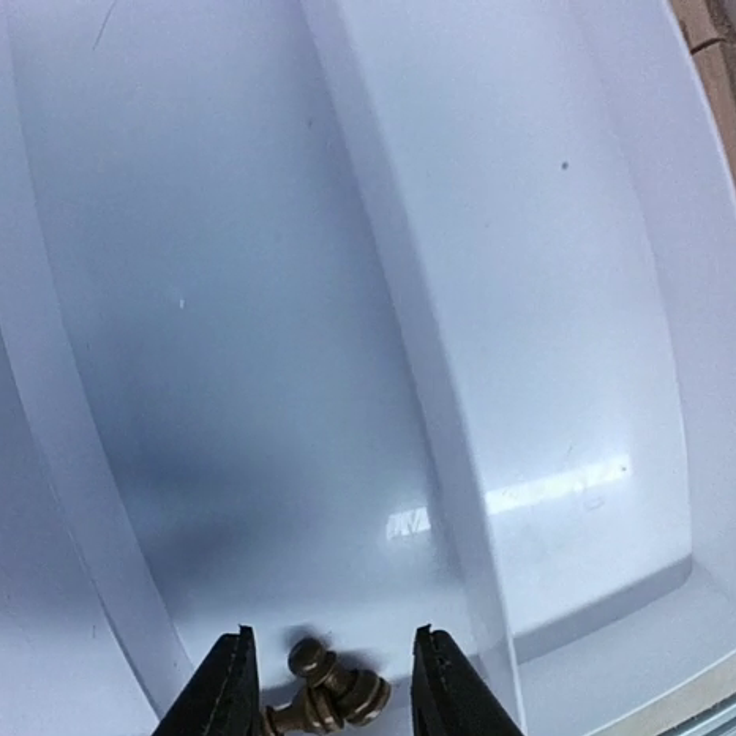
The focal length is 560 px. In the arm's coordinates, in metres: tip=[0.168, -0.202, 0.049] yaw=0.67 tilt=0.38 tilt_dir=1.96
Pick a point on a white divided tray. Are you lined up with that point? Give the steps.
White divided tray: at (334, 319)
Where the gripper would land: (314, 566)
Error right in the picture ≈ 0.006 m
Error up in the picture ≈ 0.061 m
Picture right, in the arm's axes = (cos(yaw), sin(yaw)) = (cos(0.67), sin(0.67)) = (0.784, 0.621)
Picture up, in the arm's axes = (-sin(yaw), cos(yaw)) = (-0.621, 0.784)
Move = error right × picture right + error up × picture up = 0.006 × (0.784, 0.621) + 0.061 × (-0.621, 0.784) = (-0.033, 0.052) m
Goal = tip + move = (0.168, -0.202) + (-0.033, 0.052) = (0.135, -0.150) m
Length of the move = √((-0.033)² + 0.052²) = 0.062 m
Lined up (within 0.02 m)? 0.062 ≥ 0.02, so no
